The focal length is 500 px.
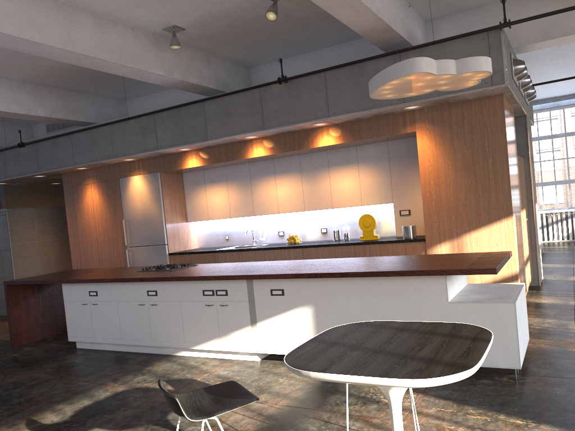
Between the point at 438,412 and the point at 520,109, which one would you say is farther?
the point at 520,109

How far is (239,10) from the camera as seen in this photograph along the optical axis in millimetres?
5828

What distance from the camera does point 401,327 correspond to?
8.10 feet

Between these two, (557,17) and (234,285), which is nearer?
(234,285)

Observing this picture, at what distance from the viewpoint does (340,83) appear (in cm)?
633

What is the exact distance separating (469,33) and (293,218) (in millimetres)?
3970

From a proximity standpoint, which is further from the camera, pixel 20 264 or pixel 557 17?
pixel 20 264

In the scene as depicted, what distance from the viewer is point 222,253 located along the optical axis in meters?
8.02

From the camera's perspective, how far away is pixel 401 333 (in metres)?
2.37

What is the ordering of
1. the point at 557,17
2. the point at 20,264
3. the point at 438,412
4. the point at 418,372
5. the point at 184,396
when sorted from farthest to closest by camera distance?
the point at 20,264
the point at 557,17
the point at 438,412
the point at 184,396
the point at 418,372

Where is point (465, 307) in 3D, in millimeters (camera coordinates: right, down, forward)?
(1332, 686, 4215)

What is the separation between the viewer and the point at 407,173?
7.06 m

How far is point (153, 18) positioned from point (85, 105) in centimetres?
361

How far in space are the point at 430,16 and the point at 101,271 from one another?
5.75 meters

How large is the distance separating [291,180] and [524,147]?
12.2 ft

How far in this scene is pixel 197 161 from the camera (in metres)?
8.12

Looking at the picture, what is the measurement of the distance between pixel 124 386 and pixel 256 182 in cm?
418

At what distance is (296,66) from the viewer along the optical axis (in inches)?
306

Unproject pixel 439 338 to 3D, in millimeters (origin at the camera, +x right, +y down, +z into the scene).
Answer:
(582, 500, 2211)

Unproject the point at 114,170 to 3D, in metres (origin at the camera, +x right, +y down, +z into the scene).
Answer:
(-3.53, -1.02, 9.03)

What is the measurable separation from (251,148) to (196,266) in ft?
6.91

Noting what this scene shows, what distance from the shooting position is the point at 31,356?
257 inches

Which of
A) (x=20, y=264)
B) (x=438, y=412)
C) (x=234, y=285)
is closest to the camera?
(x=438, y=412)
